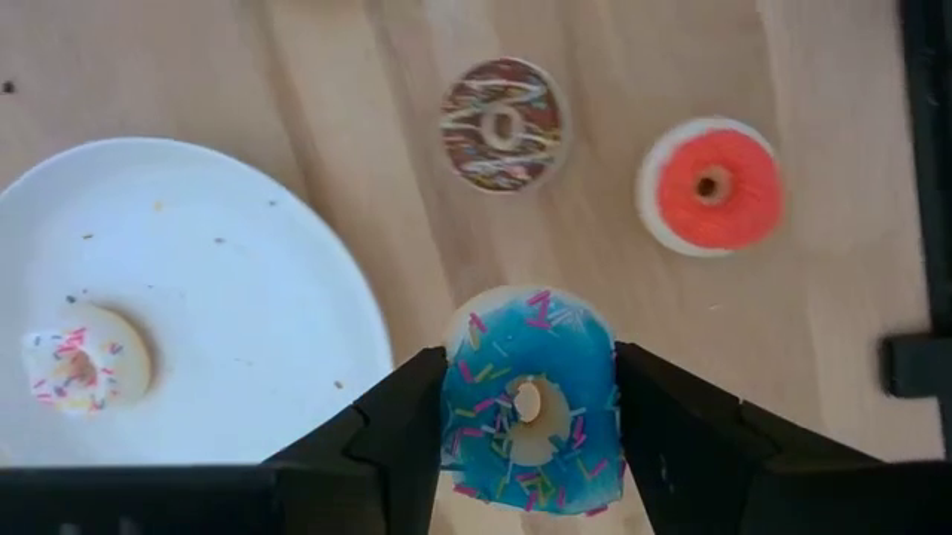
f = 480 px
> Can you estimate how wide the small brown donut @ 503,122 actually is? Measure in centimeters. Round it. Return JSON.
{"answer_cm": 4}
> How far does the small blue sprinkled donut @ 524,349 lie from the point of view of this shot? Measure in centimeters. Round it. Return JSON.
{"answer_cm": 9}
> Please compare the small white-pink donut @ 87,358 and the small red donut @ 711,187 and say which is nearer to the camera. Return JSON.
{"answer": "small red donut"}
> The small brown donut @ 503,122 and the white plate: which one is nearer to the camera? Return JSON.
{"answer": "small brown donut"}
